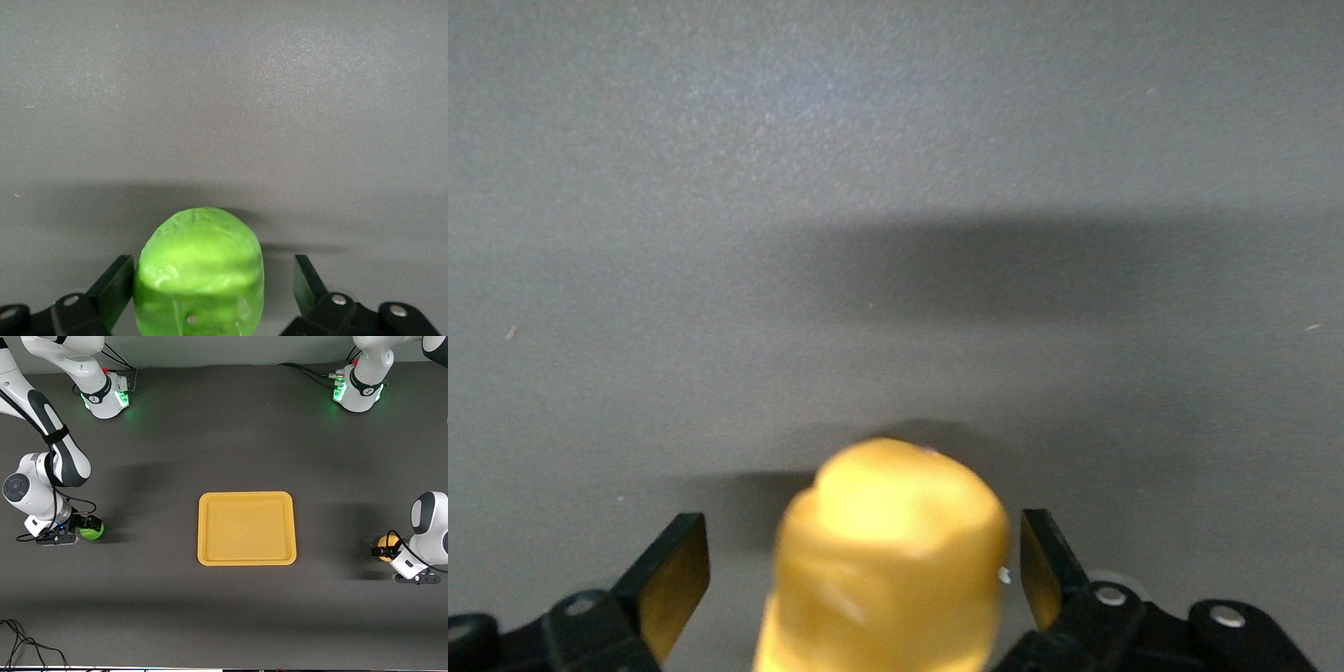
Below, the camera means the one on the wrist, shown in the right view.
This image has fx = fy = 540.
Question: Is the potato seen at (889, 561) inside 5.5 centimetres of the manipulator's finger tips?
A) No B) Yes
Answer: B) Yes

